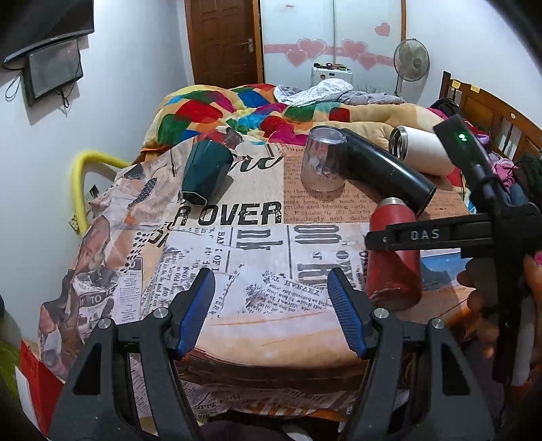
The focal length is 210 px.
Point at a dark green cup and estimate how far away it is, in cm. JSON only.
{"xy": [209, 161], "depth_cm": 29.0}
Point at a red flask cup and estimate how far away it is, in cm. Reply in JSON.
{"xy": [394, 279], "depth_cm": 15.8}
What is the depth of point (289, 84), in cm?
181.1
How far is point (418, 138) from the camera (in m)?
0.28
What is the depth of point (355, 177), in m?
0.33
